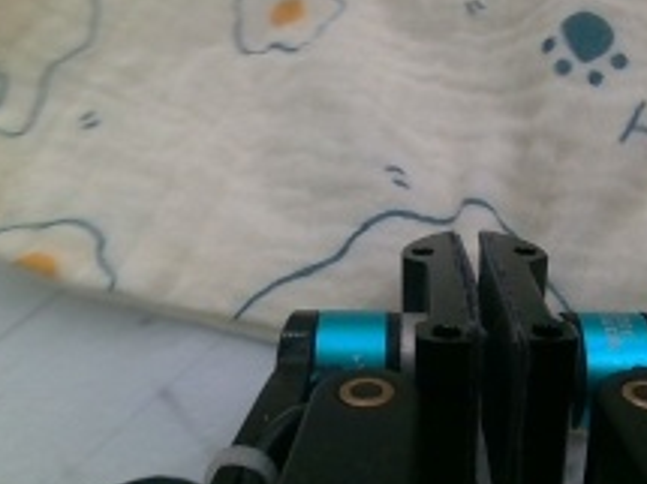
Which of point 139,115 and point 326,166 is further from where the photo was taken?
point 139,115

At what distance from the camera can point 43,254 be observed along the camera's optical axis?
0.122 m

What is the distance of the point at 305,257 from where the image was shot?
0.355 feet

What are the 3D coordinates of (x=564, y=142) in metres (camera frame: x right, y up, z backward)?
(0.044, 0.018, -0.115)

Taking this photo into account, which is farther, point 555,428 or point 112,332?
point 112,332

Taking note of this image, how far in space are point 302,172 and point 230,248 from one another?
0.020 metres

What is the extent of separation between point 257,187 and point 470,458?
0.064 meters

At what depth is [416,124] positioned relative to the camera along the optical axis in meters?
0.122

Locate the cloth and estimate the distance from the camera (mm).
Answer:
[368,79], 134 mm

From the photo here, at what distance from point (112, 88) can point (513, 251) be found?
3.80 inches

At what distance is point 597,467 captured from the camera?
0.219 feet

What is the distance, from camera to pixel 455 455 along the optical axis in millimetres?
75

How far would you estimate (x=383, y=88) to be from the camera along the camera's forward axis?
131mm

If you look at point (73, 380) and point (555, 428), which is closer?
point (555, 428)

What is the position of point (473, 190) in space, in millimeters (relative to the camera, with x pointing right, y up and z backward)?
(26, 9, -110)

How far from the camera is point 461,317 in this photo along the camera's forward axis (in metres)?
0.077

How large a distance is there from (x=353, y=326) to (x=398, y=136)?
4.9cm

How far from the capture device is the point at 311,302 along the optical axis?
0.339ft
